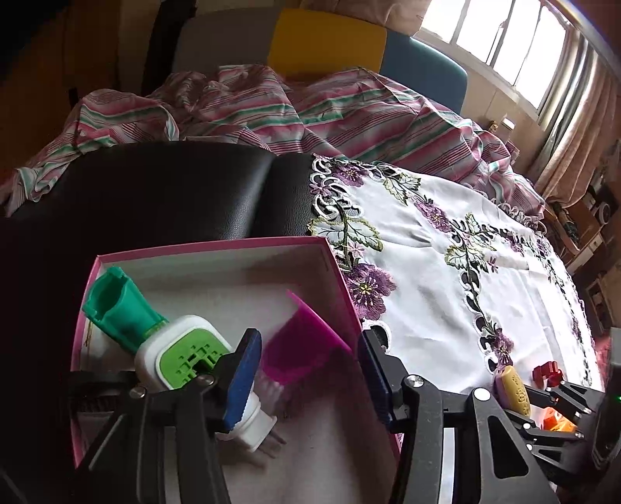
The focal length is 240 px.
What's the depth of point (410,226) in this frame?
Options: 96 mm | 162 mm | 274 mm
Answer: 274 mm
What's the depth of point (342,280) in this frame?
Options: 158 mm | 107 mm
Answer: 158 mm
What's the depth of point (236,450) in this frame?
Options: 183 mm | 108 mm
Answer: 108 mm
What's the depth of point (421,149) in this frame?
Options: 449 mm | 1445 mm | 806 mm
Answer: 449 mm
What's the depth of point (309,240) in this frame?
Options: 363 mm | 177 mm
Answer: 177 mm
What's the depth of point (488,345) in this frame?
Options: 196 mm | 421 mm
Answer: 196 mm
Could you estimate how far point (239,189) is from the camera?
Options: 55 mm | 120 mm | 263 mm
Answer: 263 mm
